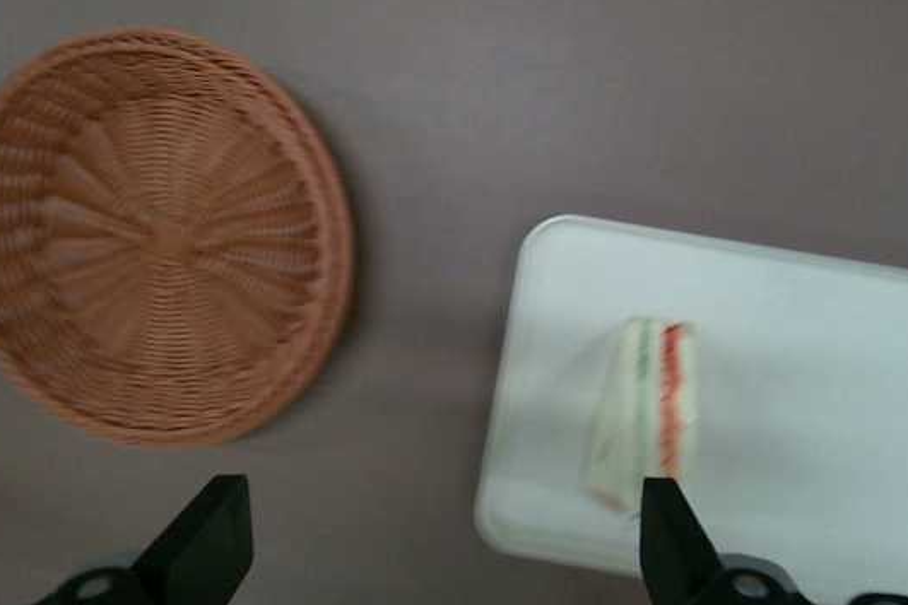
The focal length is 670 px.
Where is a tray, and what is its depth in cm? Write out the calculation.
Position in the image: (857, 404)
Opposite edges: (734, 553), (784, 250)
Apparent size = √((784 - 734)² + (553 - 250)²) = 307 px
Actual size ≈ 23.9 cm
Depth = focal length · actual size / apparent size = 670 · 23.9 / 307 = 52.2 cm
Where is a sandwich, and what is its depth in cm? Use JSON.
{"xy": [642, 411], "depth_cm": 46.8}
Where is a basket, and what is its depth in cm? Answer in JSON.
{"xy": [146, 231], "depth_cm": 50.1}
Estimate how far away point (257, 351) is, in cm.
50.2
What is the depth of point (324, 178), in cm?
44.5
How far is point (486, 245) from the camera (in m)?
0.500
